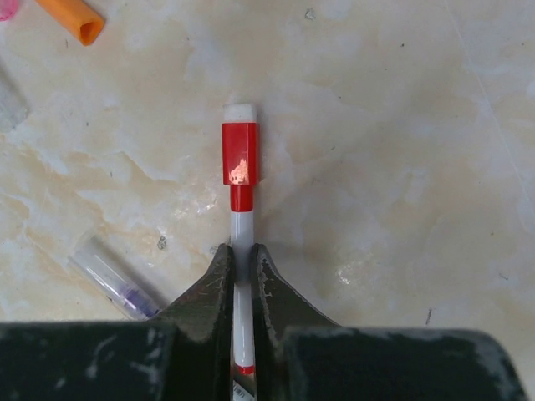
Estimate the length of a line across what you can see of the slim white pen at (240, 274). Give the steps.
True size ≈ 9.3 cm
Opposite edges: (240, 104), (240, 372)
Size in pixels = 372 - 104 = 268 px
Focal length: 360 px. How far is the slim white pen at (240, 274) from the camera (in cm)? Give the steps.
Depth = focal length * true size / size in pixels = 360 * 9.3 / 268 = 12.5 cm
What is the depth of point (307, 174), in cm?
14.5
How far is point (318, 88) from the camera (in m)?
0.139
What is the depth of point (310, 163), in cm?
14.4
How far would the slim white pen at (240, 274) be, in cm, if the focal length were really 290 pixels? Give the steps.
Depth = focal length * true size / size in pixels = 290 * 9.3 / 268 = 10.1 cm
